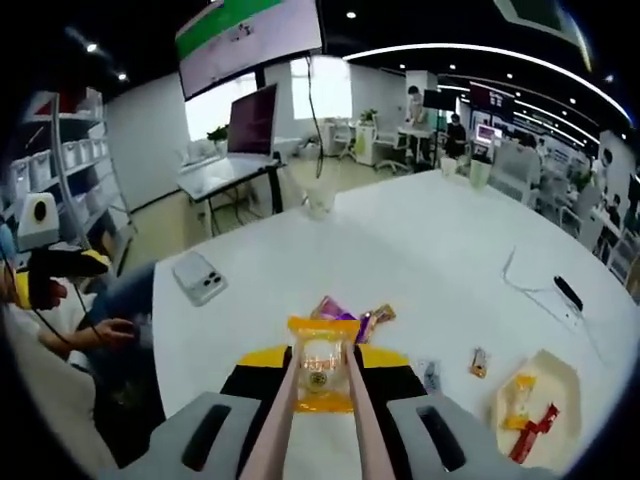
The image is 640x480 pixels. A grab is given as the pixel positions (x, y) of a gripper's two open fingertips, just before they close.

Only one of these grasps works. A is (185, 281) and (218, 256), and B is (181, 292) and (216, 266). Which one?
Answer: B

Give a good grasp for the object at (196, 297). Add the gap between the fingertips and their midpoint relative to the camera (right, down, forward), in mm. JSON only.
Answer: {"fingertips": [[178, 288], [214, 263]], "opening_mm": 90, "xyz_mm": [-240, 53, 346]}

